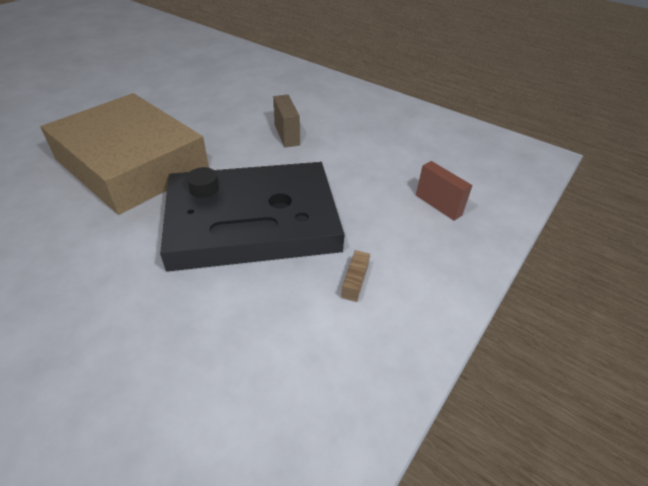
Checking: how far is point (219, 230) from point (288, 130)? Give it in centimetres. ~22.5 cm.
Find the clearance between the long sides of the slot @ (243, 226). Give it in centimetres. ~2.4 cm.
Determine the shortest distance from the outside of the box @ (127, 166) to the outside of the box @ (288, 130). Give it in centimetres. ~11.9 cm.
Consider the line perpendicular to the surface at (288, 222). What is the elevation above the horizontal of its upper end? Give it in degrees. ~90°.
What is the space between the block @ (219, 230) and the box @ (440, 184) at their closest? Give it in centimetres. ~12.0 cm.
